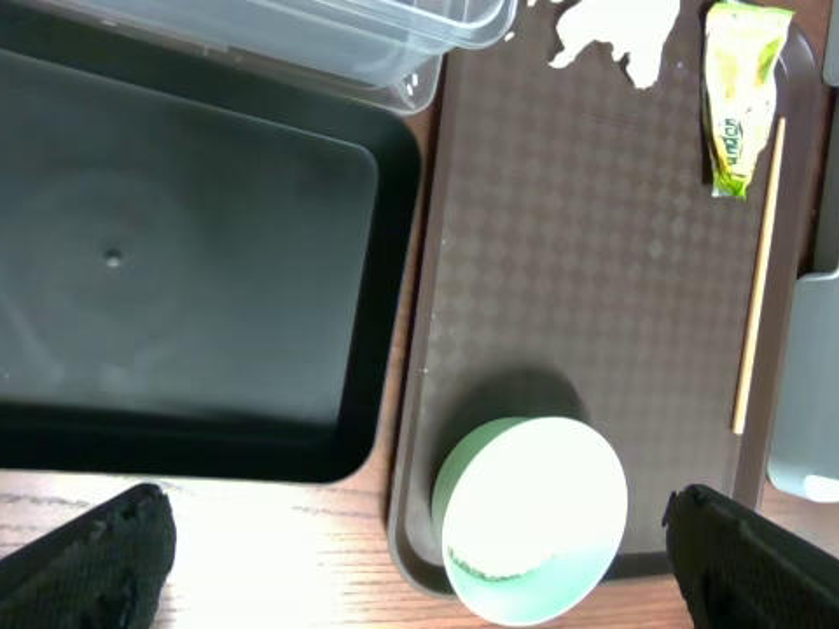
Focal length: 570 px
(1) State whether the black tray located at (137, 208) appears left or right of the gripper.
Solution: left
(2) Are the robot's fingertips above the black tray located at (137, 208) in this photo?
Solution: no
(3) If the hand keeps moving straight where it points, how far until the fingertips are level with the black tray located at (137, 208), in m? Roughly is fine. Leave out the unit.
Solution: 0.20
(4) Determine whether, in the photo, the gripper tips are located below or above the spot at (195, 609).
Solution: above
